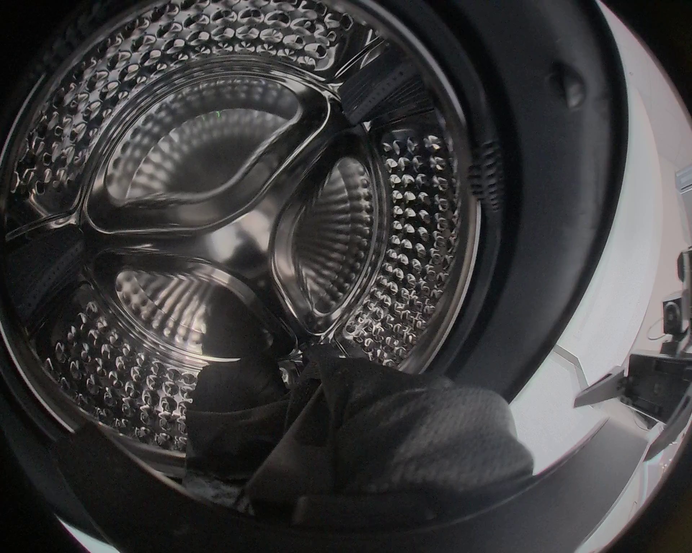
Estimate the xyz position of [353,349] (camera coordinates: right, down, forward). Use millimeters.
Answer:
(16, 146, 356)

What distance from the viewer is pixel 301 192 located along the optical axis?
0.25 m

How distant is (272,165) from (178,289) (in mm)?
224

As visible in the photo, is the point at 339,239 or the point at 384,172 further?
the point at 339,239

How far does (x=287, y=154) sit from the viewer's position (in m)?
0.22

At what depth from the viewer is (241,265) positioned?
0.793 feet

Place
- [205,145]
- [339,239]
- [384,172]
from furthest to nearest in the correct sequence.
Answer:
[339,239], [384,172], [205,145]

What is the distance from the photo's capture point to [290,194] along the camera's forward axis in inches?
9.38

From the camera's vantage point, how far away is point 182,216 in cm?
18.1

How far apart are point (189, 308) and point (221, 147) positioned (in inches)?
9.20

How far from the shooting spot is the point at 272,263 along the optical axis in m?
0.26

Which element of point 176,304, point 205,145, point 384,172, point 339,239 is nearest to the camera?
point 205,145

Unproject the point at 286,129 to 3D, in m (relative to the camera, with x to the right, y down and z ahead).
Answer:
(-0.081, -0.203, 0.210)

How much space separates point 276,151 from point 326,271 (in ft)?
0.70

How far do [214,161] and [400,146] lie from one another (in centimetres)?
25.0

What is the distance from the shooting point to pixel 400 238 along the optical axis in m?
0.32

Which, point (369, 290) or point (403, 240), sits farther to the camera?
point (369, 290)

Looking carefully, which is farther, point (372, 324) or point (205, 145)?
point (372, 324)

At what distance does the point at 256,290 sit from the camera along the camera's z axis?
269mm

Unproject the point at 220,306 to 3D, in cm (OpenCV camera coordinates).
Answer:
(-19.2, 4.7, 25.4)

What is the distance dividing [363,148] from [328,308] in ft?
0.99

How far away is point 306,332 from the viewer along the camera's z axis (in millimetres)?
352

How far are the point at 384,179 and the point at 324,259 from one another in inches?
6.96
